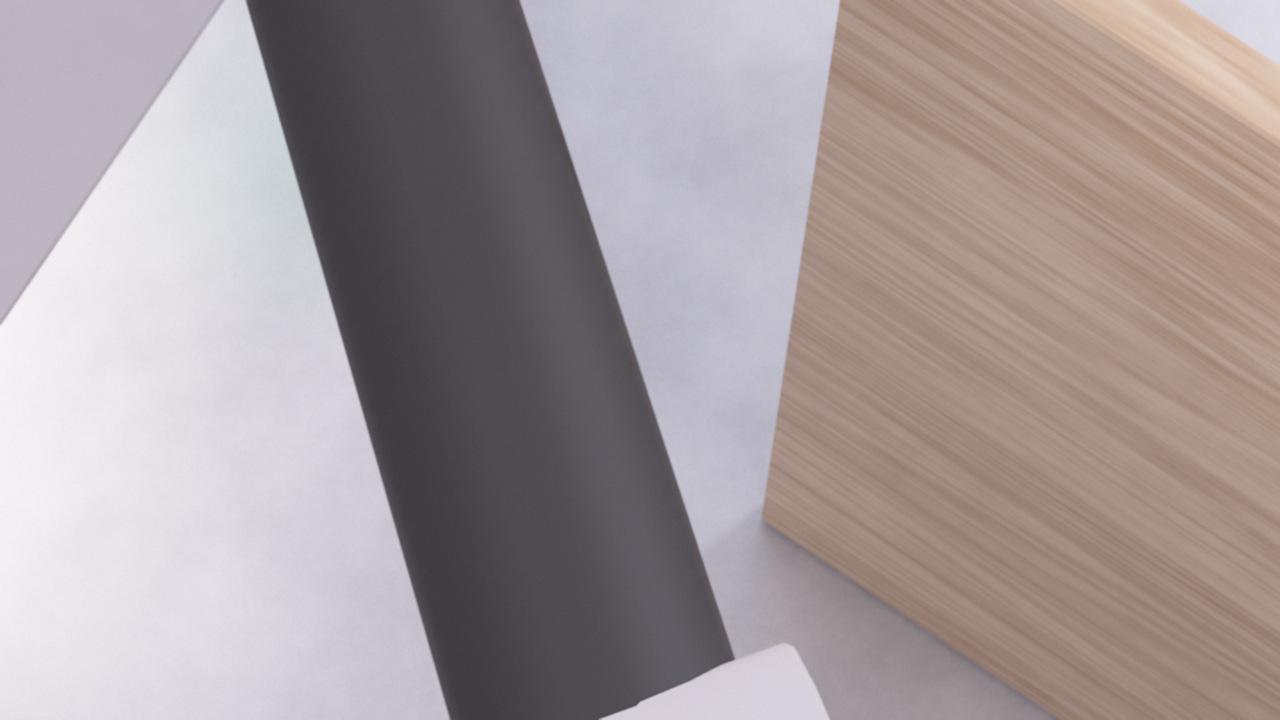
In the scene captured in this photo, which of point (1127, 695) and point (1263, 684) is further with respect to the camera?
point (1127, 695)

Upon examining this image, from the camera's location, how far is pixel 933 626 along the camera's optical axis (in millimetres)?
1563

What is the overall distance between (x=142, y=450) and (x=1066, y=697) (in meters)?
0.32

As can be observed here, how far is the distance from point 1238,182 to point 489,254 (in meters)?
0.16

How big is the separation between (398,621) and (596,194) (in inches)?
6.32

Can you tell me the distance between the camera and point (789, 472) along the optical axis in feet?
4.88

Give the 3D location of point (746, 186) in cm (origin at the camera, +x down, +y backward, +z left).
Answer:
(-5.9, -161.3, -3.6)

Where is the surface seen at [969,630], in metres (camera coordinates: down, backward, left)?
(0.087, -1.532, -0.106)

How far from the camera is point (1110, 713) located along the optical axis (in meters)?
1.51

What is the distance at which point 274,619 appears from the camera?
157.9cm

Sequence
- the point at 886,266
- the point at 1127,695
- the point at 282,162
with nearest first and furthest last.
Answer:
1. the point at 886,266
2. the point at 1127,695
3. the point at 282,162

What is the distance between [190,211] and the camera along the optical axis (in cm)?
161.1

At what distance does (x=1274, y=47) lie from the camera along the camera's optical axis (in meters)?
1.62

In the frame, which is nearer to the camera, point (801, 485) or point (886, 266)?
point (886, 266)

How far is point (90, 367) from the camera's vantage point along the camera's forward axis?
1.60 metres

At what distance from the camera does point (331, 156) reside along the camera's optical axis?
94.8cm

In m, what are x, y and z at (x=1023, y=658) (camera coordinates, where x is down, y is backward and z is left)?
(0.095, -1.518, -0.122)

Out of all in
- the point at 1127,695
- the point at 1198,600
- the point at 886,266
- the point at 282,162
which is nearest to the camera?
the point at 886,266

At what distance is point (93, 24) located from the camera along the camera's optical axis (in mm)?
2342

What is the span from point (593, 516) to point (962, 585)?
1.969ft

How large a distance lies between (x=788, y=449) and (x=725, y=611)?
0.14 meters

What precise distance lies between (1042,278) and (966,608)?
403mm
